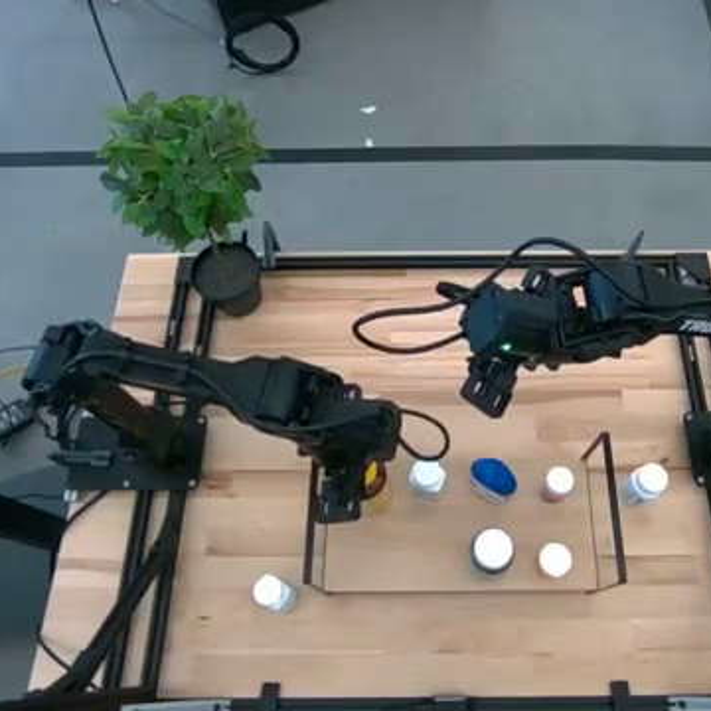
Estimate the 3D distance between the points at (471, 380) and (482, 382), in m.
0.013
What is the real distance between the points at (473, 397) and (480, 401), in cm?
1.0
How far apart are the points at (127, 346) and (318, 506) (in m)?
0.283
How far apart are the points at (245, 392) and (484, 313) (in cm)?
25.2
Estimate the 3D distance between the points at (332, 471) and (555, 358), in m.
0.323
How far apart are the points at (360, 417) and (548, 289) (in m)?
0.262
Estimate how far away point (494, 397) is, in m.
0.693
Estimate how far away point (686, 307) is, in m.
0.583
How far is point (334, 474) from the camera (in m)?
0.779
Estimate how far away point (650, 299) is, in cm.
56.4
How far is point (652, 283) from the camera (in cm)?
57.5
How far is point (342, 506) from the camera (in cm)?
74.9
